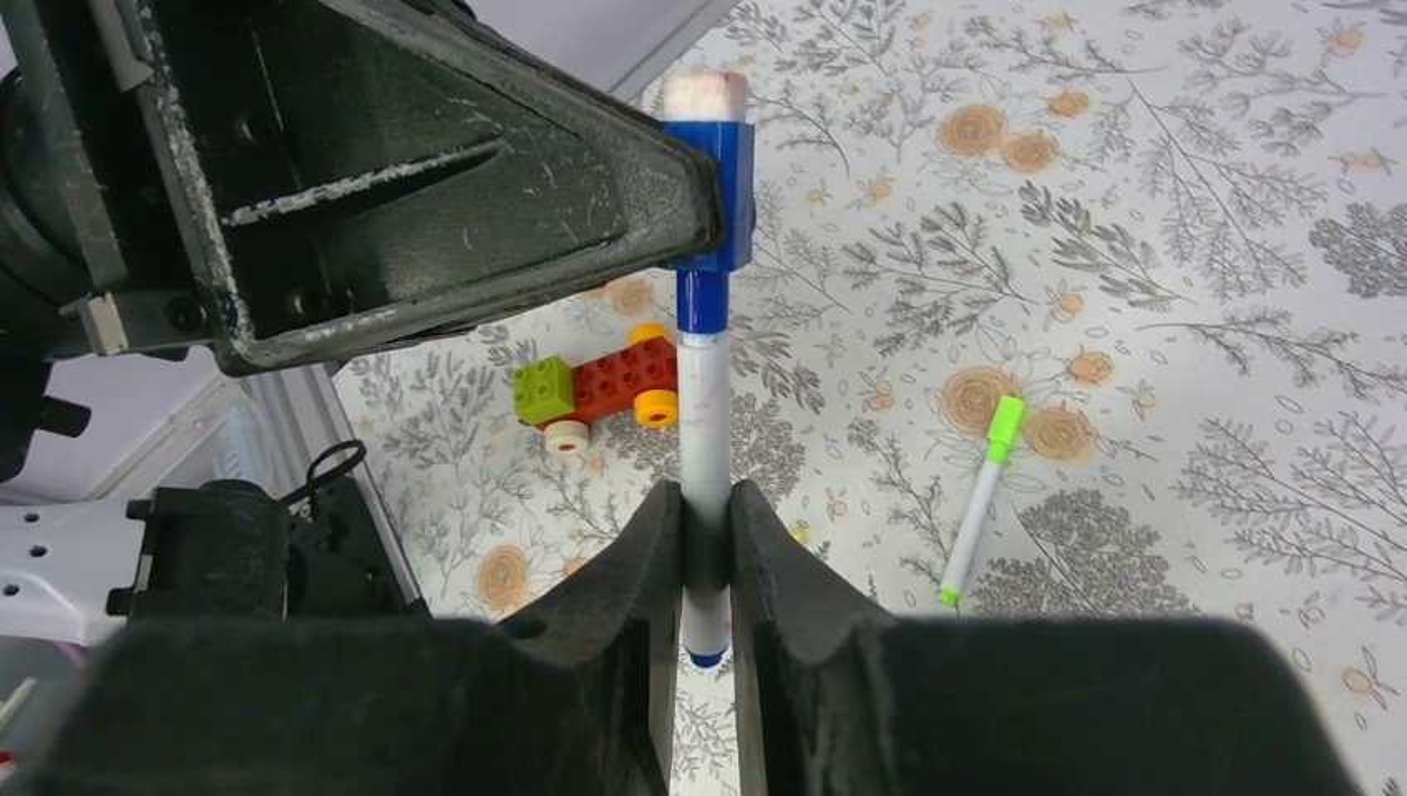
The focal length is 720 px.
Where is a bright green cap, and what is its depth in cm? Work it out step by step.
Position in the image: (1004, 427)
Edges: (992, 460), (1015, 399)
Size in the image = sqrt((1015 - 992)^2 + (460 - 399)^2) = 65 px
Real size: about 3.2 cm
Depth = focal length * real size / size in the image = 720 * 3.2 / 65 = 35.4 cm
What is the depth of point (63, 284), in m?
0.156
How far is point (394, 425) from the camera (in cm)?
54.1
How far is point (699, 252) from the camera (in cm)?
11.1
